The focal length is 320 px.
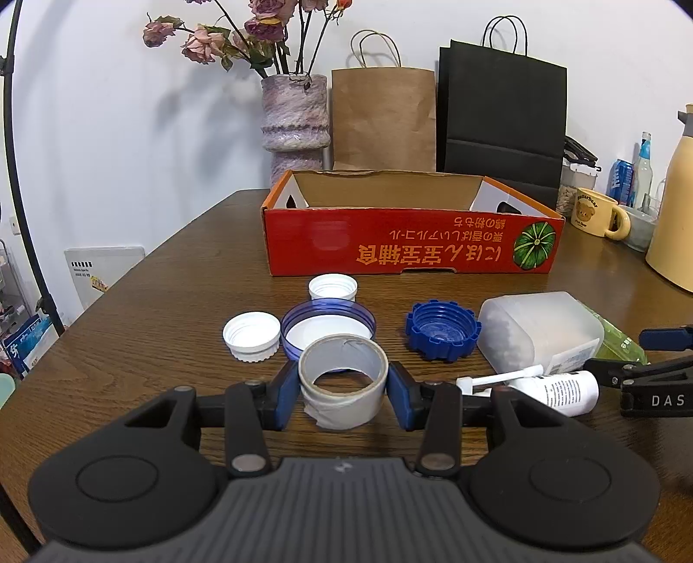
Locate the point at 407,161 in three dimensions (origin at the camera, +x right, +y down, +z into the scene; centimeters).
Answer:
(12.2, -24.7, 58.6)

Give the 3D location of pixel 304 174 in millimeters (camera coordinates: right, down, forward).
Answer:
(-63, -180, 482)

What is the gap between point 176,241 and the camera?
416mm

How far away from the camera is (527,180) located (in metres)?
0.538

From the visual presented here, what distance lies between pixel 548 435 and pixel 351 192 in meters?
0.483

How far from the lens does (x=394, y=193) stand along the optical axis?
506 millimetres

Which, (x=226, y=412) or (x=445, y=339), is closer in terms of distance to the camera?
(x=226, y=412)

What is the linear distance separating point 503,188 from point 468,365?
0.344m

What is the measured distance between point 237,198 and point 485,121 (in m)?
0.507

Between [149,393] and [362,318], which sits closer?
[149,393]

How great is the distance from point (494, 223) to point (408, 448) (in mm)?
238

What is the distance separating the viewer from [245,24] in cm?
36.5

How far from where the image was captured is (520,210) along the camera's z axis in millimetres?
387

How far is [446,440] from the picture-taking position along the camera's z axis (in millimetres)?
68

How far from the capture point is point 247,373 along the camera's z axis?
0.205m

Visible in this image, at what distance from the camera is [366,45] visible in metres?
0.535

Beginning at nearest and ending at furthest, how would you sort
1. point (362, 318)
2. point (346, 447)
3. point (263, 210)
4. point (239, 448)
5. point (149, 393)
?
point (239, 448)
point (346, 447)
point (149, 393)
point (362, 318)
point (263, 210)

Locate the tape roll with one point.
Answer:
(343,386)
